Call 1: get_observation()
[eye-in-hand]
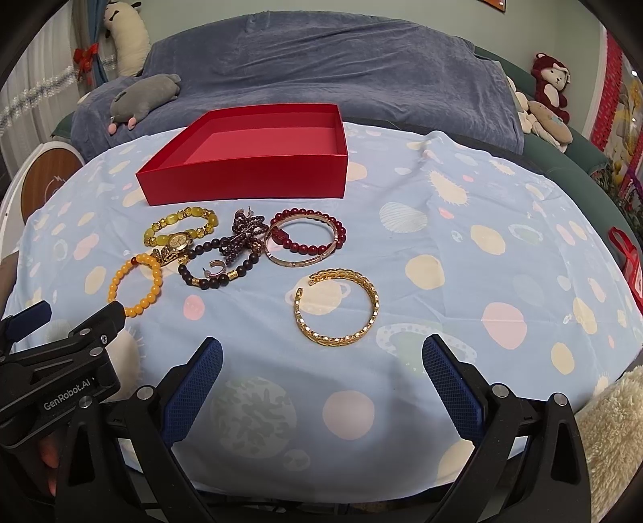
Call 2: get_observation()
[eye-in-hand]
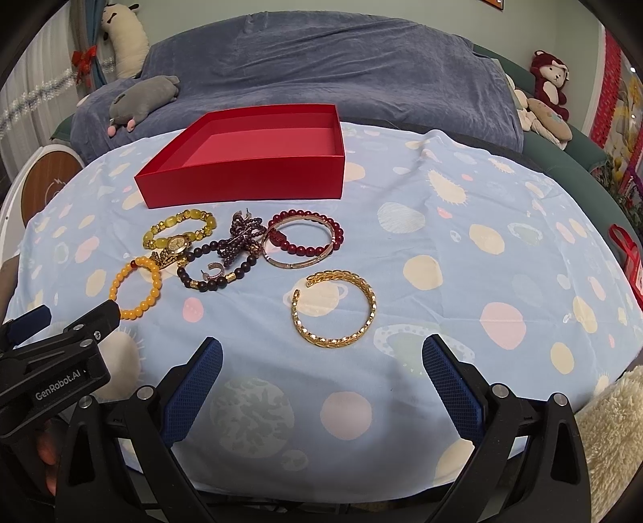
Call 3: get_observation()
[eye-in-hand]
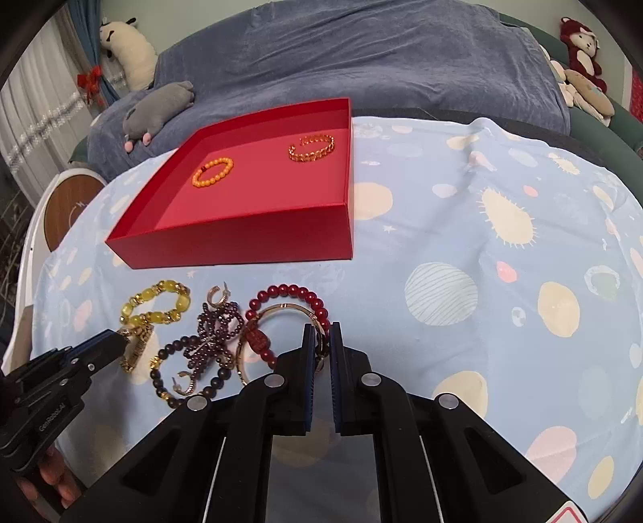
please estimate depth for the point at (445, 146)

25.5 cm

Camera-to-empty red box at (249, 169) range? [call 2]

22.1 cm

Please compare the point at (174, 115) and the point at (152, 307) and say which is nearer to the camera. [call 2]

The point at (152, 307)

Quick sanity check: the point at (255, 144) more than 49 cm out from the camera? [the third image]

Nope

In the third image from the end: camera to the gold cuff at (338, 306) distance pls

17.1 cm

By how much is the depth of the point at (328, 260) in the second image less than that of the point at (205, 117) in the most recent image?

55.2 cm

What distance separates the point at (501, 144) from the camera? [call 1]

82.7 cm

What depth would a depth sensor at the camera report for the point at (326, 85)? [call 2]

88.5 cm

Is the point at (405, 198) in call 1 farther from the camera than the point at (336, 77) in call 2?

Nope

